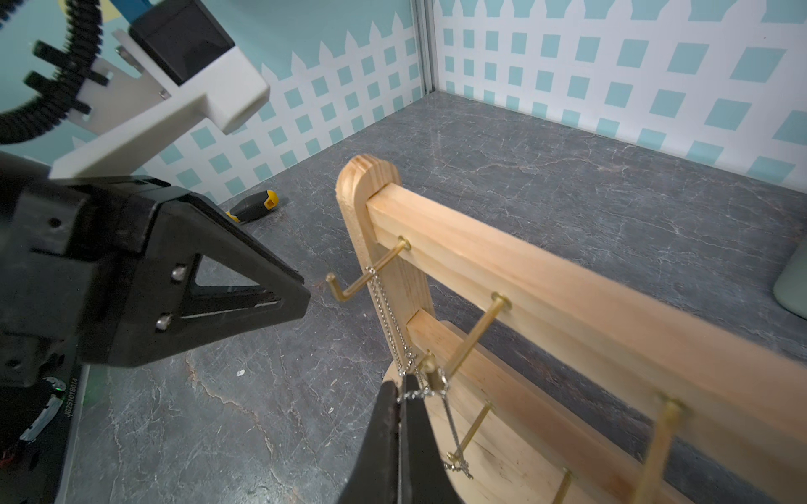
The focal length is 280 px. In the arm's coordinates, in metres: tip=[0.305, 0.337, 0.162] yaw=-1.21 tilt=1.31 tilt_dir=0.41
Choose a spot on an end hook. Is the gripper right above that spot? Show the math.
End hook: at (371, 272)
Spot straight below the gripper: (439, 494)
Offset right in the picture: about -0.005 m
Offset up in the picture: about 0.032 m
Picture right, in the arm's axes = (cos(yaw), sin(yaw)) = (cos(-1.21), sin(-1.21)) = (0.353, -0.936)
Picture up, in the arm's axes = (-sin(yaw), cos(yaw)) = (0.936, 0.353)
Move = offset right * picture right + offset up * picture up = -0.005 * (0.353, -0.936) + 0.032 * (0.936, 0.353) = (0.028, 0.016) m
Goal = tip + move = (0.305, 0.337) + (0.028, 0.016) = (0.333, 0.353) m
Distance to move = sqrt(0.028^2 + 0.016^2) = 0.032 m
Lined up (within 0.02 m)? 0.032 >= 0.02, so no
